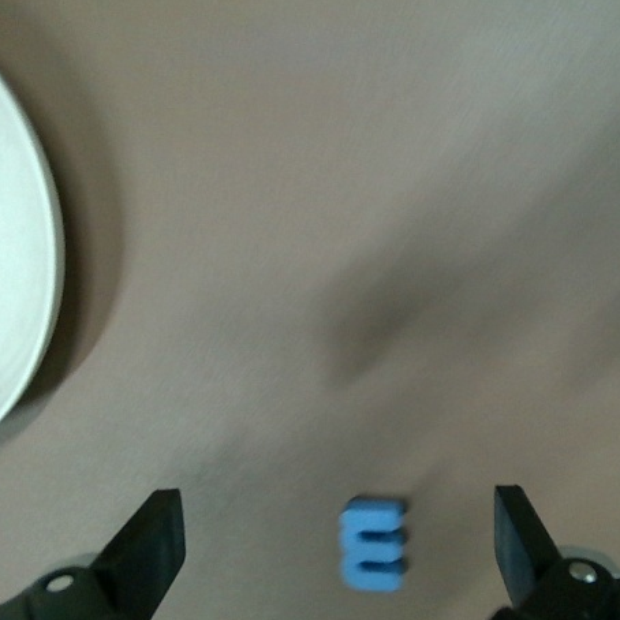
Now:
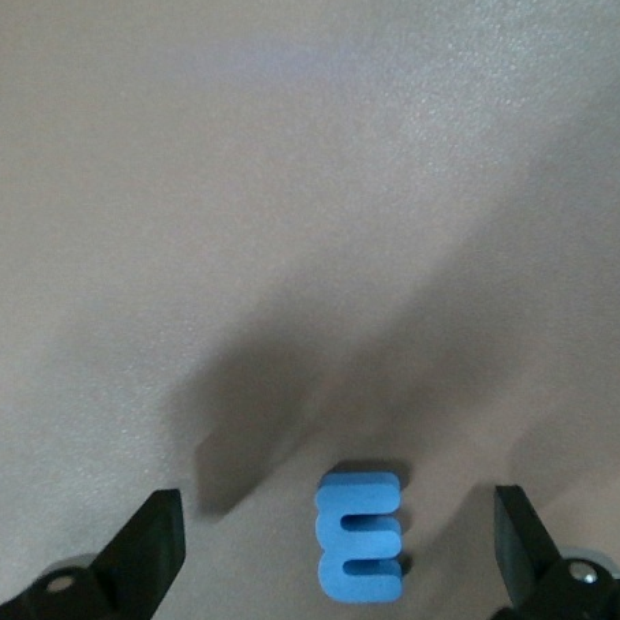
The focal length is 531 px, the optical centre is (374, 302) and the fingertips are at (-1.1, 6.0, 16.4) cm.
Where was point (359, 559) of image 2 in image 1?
[370, 561]
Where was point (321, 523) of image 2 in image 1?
[342, 536]
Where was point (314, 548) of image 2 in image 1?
[335, 552]
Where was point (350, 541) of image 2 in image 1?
[363, 549]
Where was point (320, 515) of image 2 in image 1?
[342, 530]
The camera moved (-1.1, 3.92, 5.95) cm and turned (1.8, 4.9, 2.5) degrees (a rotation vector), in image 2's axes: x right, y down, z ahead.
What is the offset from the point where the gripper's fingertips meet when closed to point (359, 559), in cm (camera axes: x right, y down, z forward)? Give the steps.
Same point in image 1: (370, 561)
Lens distortion: small
Corrected for the turn = (370, 561) rotated by (-1.8, -4.9, -2.5) degrees = (336, 584)
Parallax in y = 584 − 559 = 25 px
Pixels from centre = 584 − 302 = 282 px
Depth = (focal length × move down − pixels from centre × move ahead) ÷ parallax = (531 × 3.92 − 282 × 5.95) ÷ 25 = (2081.52 − 1677.9) ÷ 25 = 403.62 ÷ 25 = 16.1 cm
Right of the camera = (x − centre x) × depth ÷ focal length = (359 − 374) × 16.1 ÷ 531 = -0.5 cm
Down from the camera = (y − centre y) × depth ÷ focal length = (559 − 302) × 16.1 ÷ 531 = 7.8 cm
From the fingertips = (right, down, depth) − fingertips = (-0.5, 7.8, 16.1) − (-1.1, 6.0, 16.4) = (0.6, 1.8, -0.3) cm
Would the fingertips close on that exact spot? maybe
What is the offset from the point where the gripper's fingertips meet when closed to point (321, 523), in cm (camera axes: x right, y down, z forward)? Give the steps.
Same point in image 1: (342, 536)
Lens distortion: small
Corrected for the turn = (342, 536) rotated by (-1.8, -4.9, -2.5) degrees = (306, 560)
Parallax in y = 560 − 523 = 37 px
Pixels from centre = 560 − 302 = 258 px
Depth = (focal length × move down − pixels from centre × move ahead) ÷ parallax = (531 × 3.92 − 258 × 5.95) ÷ 37 = (2081.52 − 1535.1) ÷ 37 = 546.42 ÷ 37 = 14.8 cm
Right of the camera = (x − centre x) × depth ÷ focal length = (321 − 374) × 14.8 ÷ 531 = -1.5 cm
Down from the camera = (y − centre y) × depth ÷ focal length = (523 − 302) × 14.8 ÷ 531 = 6.2 cm
From the fingertips = (right, down, depth) − fingertips = (-1.5, 6.2, 14.8) − (-1.1, 6.0, 16.4) = (-0.4, 0.2, -1.6) cm
Would the fingertips close on that exact spot? yes
